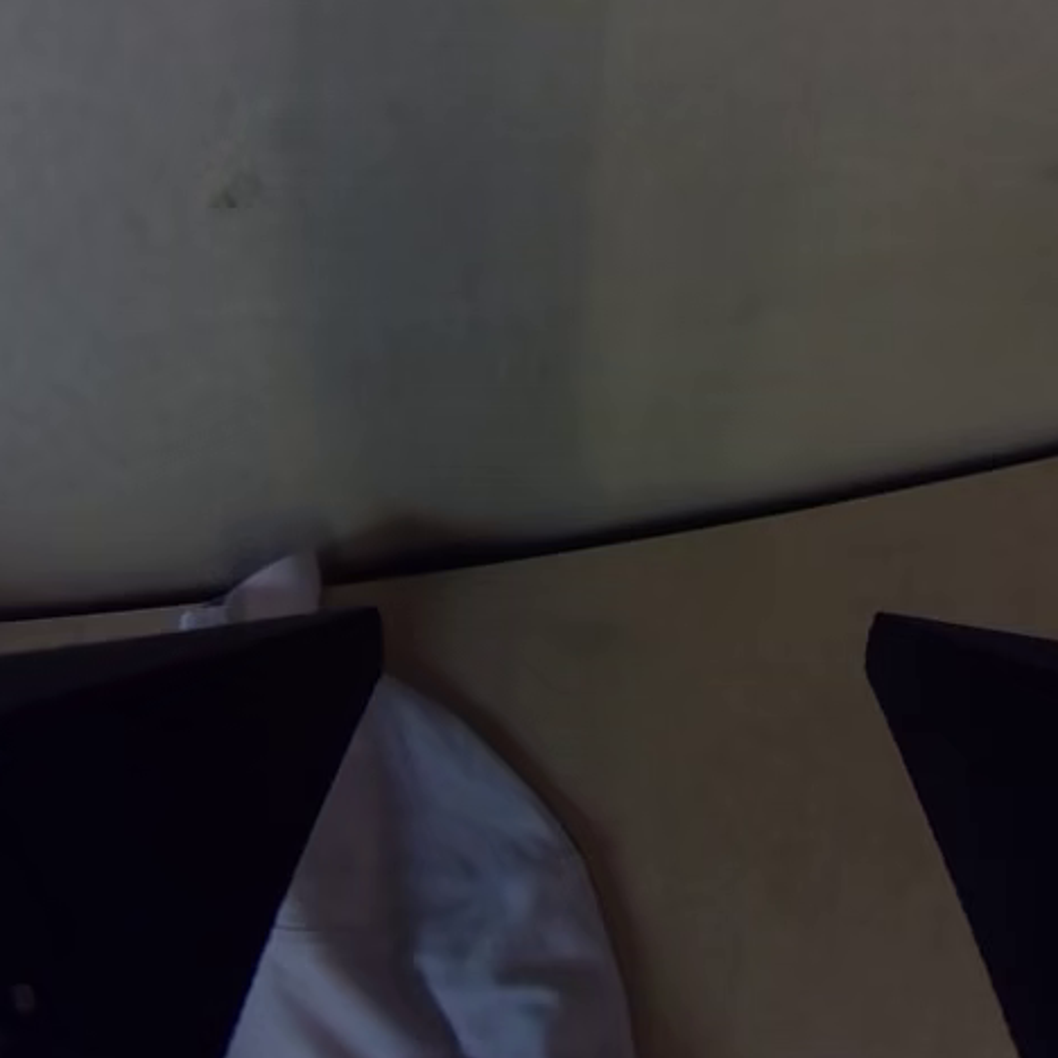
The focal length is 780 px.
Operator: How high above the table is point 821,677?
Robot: around 0.0cm
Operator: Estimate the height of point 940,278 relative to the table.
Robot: around 10.1cm
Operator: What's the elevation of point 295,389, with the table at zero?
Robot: around 10.3cm
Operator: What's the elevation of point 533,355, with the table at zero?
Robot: around 9.7cm
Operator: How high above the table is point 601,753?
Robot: around 0.0cm
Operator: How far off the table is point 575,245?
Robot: around 13.7cm
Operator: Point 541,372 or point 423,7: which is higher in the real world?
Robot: point 423,7
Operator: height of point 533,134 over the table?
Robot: around 17.7cm
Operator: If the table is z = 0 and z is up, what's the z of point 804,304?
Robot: around 9.8cm
